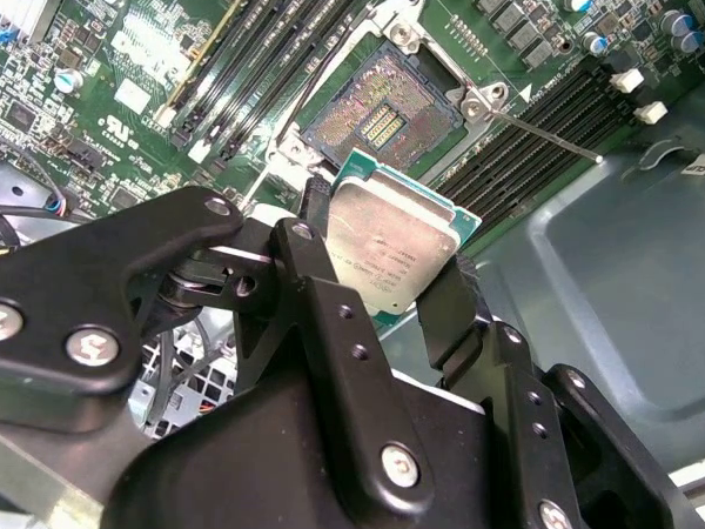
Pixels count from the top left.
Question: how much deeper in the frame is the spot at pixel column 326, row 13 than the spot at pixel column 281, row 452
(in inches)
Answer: I'd say 5 in.

